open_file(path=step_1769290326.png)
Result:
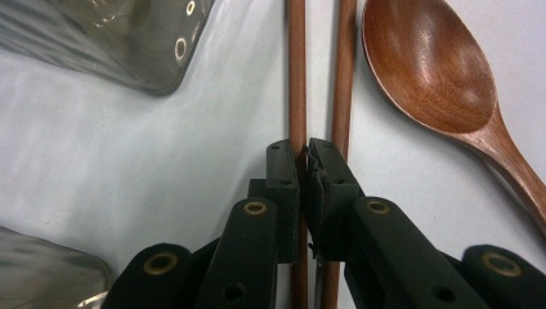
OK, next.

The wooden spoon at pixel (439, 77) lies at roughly 11 centimeters from the camera.
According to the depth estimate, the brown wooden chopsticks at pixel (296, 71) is 11 centimeters from the camera.
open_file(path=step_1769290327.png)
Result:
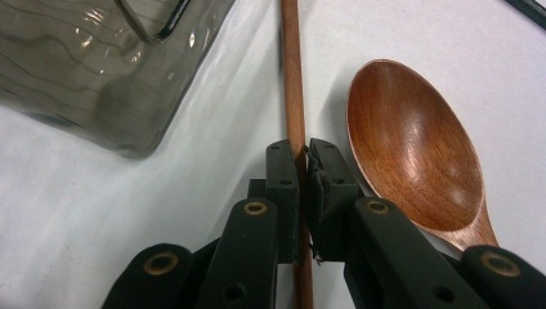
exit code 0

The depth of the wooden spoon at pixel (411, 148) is 10 centimeters.
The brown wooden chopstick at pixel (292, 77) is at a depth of 12 centimeters.
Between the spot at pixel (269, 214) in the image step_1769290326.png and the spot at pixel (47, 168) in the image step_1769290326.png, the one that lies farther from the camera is the spot at pixel (47, 168) in the image step_1769290326.png.
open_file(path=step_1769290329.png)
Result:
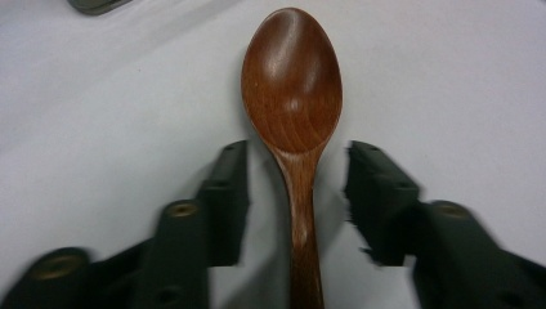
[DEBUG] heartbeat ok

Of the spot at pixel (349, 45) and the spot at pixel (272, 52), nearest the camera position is the spot at pixel (272, 52).
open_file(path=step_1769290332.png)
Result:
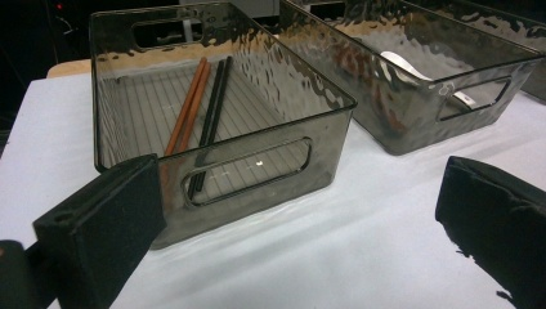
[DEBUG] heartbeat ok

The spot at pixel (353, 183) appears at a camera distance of 23 centimeters.
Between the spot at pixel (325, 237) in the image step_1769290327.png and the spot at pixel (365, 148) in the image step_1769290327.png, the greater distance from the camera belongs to the spot at pixel (365, 148) in the image step_1769290327.png.
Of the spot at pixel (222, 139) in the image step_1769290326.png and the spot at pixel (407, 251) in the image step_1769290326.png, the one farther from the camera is the spot at pixel (222, 139) in the image step_1769290326.png.
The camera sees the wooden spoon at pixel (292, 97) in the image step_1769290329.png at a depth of 10 centimeters.
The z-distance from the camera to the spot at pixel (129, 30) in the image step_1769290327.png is 8 centimeters.
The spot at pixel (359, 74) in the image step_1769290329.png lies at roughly 14 centimeters from the camera.
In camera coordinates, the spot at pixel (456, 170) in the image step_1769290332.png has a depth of 8 centimeters.
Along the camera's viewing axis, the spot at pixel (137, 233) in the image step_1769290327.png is 11 centimeters out.
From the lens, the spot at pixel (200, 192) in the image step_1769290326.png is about 11 centimeters away.
